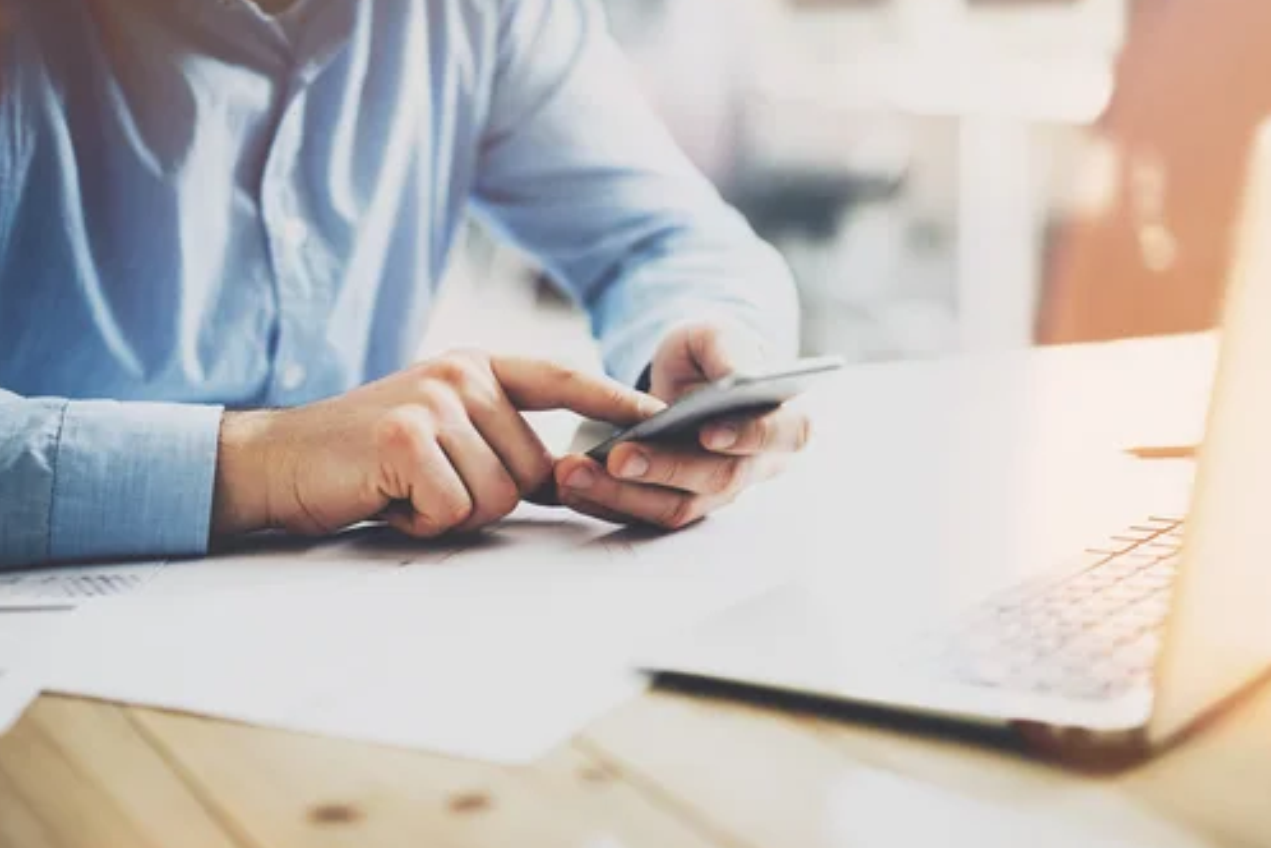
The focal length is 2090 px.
> How far is it from the laptop keyboard at 1078,624 over to the smartphone at 723,404?
[A] 44.6cm [B] 21.5cm [C] 92.5cm
B
